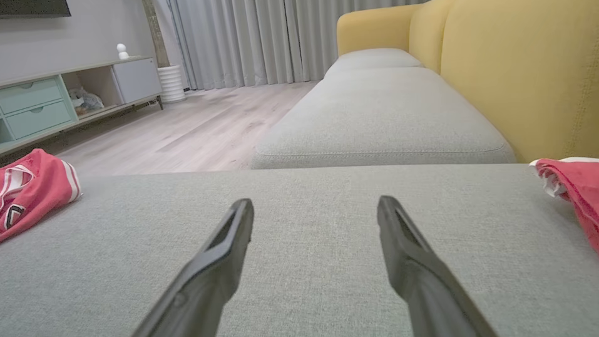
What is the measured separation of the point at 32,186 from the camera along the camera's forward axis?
1.385 feet

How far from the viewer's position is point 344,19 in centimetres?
275.2

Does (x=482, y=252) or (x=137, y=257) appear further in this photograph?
(x=137, y=257)

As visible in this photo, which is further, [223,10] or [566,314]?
[223,10]

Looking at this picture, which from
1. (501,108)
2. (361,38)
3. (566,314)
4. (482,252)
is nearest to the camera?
(566,314)

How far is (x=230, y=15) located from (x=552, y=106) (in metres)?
3.700

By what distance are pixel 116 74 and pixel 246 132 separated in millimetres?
1314

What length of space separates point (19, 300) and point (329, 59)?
363.9cm

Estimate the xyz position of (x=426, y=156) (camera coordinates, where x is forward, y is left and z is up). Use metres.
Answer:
(0.603, -0.251, 0.024)

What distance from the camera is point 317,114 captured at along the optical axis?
814 mm

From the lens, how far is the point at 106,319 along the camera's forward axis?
0.241 m

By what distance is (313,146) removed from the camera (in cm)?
66.8

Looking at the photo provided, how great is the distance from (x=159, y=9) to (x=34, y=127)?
87.38 inches

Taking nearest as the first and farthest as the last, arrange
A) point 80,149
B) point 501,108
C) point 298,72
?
point 501,108, point 80,149, point 298,72

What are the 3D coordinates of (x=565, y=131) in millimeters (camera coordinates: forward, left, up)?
(523, -473, 67)

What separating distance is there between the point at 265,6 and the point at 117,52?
1.601 m

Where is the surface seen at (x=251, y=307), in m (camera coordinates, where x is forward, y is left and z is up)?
(0.233, 0.037, -0.107)

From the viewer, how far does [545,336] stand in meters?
0.186

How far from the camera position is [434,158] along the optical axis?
0.599 meters

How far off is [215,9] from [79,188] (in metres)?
3.712

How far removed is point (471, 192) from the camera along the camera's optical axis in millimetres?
355

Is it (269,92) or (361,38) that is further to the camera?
(269,92)

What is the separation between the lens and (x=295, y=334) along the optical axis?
0.689 ft
